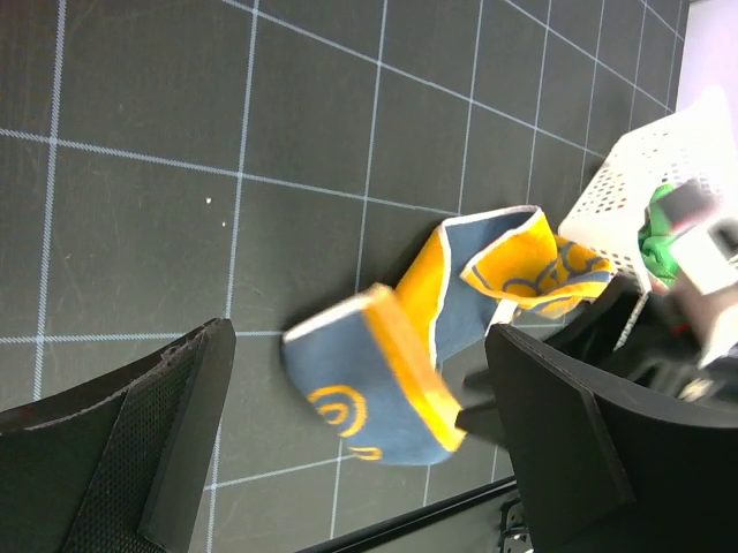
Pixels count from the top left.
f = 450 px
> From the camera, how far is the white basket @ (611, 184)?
~19.9in
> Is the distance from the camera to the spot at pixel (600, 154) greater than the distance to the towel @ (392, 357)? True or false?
True
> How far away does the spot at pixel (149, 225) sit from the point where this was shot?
~10.8in
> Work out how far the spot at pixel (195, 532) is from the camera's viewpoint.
~12.2in
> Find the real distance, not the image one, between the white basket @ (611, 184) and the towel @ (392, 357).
~14.4in
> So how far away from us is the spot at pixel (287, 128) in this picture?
~12.6in
